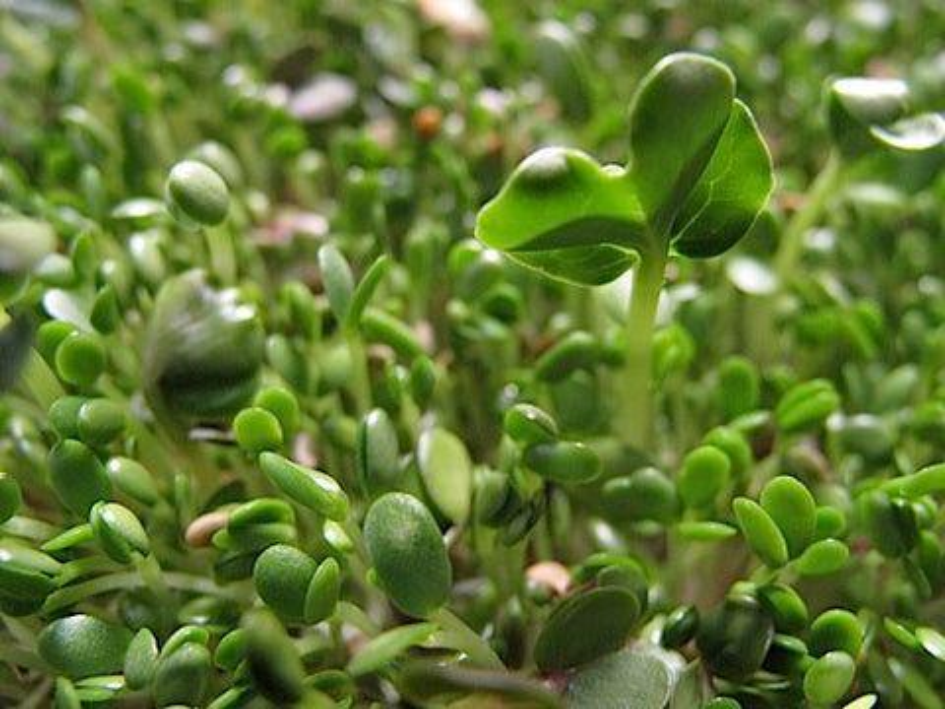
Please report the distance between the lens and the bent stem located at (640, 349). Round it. Approx. 11 centimeters.
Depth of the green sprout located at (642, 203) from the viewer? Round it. Approx. 10 centimeters.
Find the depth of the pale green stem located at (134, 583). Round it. Approx. 10 centimeters.
